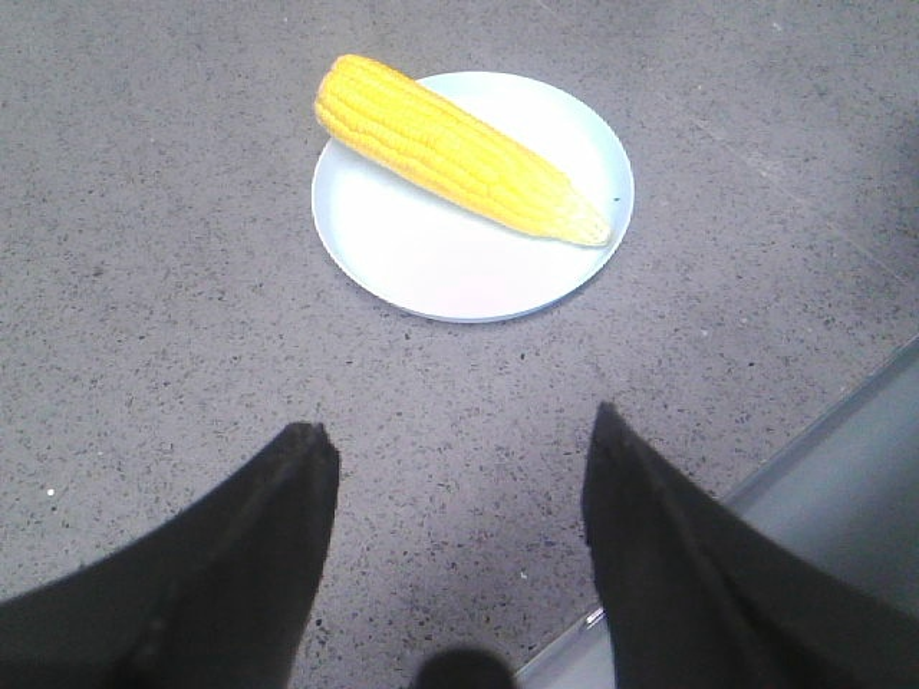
Taking its longest dimension, the corn measures about 180 mm.
The camera's distance to the corn comes out to 384 mm.
Measured across, the corn comes to 46 mm.
